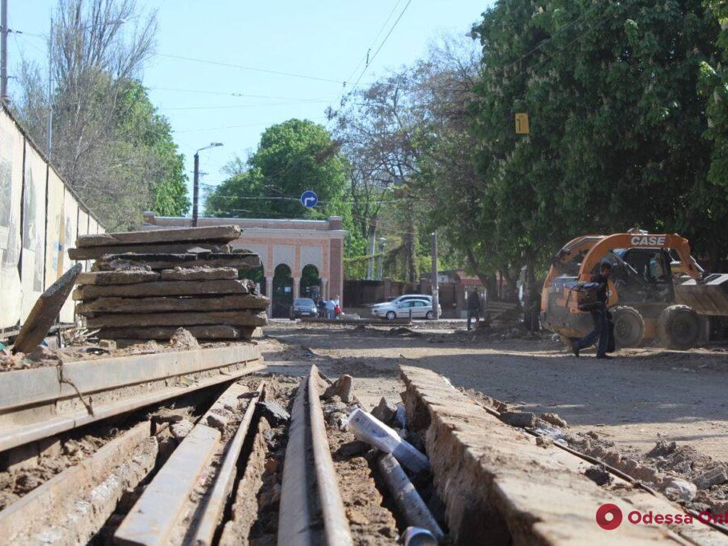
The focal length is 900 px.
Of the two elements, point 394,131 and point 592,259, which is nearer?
point 592,259

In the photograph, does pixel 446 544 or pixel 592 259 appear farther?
pixel 592 259

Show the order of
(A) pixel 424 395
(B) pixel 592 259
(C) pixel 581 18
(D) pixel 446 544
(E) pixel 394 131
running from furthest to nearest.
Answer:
(E) pixel 394 131 → (C) pixel 581 18 → (B) pixel 592 259 → (A) pixel 424 395 → (D) pixel 446 544

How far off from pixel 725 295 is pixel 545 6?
1127 centimetres

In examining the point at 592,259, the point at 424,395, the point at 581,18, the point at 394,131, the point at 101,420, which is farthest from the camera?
the point at 394,131

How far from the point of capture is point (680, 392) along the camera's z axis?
469 inches

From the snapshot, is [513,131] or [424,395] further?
[513,131]

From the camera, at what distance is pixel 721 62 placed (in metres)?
21.0

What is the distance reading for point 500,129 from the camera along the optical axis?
2749 cm

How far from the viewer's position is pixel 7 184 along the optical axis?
37.6 ft

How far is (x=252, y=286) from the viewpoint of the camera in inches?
438

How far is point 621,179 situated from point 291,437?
61.6ft

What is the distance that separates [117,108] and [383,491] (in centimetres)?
3911

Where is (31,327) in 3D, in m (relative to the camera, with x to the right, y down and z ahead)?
(-2.44, 0.40, 6.59)

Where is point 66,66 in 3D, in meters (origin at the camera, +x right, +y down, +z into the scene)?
(-12.70, -8.79, 38.32)

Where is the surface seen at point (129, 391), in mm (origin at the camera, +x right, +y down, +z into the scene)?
(-1581, 801, 6059)

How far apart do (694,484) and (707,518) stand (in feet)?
3.69

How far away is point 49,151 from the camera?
36440 mm

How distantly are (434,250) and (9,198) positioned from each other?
128ft

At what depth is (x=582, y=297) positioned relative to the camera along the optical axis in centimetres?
1862

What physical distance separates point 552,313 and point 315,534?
18903mm

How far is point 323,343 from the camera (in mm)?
25841

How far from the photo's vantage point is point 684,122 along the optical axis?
21892 millimetres
